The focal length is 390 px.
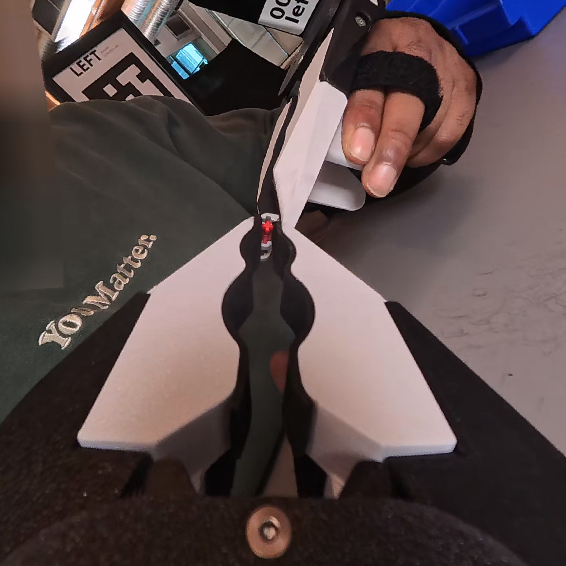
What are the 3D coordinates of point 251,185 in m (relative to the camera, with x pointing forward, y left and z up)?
(0.423, 0.035, 0.109)

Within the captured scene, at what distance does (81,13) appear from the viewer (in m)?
3.666

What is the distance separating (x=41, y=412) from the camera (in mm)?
68

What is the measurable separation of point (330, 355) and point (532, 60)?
1.288 feet

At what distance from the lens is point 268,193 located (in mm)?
181

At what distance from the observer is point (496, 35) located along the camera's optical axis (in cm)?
38.6

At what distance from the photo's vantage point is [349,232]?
38.0 centimetres

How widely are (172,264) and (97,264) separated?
0.169ft

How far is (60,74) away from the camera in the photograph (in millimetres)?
667

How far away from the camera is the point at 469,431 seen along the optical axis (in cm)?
6.8

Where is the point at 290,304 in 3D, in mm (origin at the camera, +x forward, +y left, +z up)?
(108, -2, -5)

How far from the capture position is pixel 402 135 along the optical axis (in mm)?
168

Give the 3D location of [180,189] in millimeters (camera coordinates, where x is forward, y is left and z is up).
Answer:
(338, 91, 85)

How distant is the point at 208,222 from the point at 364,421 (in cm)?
28.7

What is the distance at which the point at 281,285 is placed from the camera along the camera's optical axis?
13.13 inches

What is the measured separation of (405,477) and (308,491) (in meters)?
0.169
